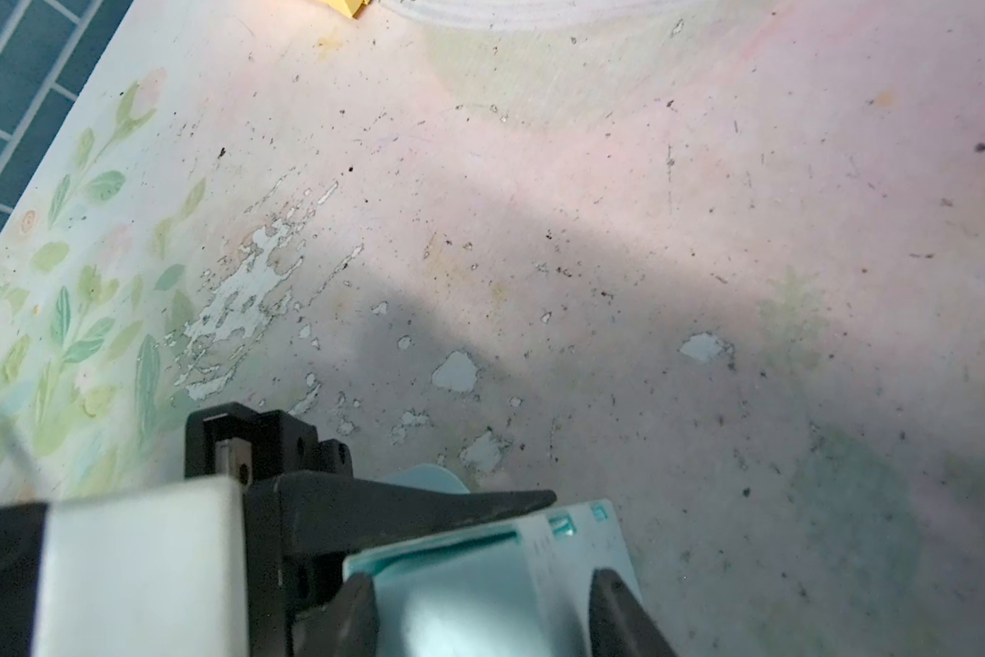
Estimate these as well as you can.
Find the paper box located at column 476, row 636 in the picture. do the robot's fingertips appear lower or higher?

The robot's fingertips are higher in the picture.

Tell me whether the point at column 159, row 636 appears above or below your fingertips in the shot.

The point at column 159, row 636 appears below the fingertips in the shot.

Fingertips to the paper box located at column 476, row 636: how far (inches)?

The paper box located at column 476, row 636 lies roughly 0.4 inches from the fingertips.

